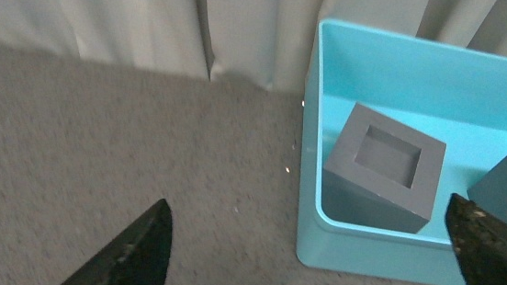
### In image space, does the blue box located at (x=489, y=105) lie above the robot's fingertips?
yes

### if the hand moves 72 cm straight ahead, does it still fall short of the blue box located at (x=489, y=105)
no

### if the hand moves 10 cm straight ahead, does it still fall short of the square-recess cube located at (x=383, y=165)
yes

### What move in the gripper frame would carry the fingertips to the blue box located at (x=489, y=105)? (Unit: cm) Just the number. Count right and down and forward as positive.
[+26.6, +12.1, +34.0]

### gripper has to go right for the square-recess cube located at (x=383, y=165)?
yes

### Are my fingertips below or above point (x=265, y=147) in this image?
below

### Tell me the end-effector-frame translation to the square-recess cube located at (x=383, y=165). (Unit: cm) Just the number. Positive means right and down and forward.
[+8.7, +10.4, +18.0]

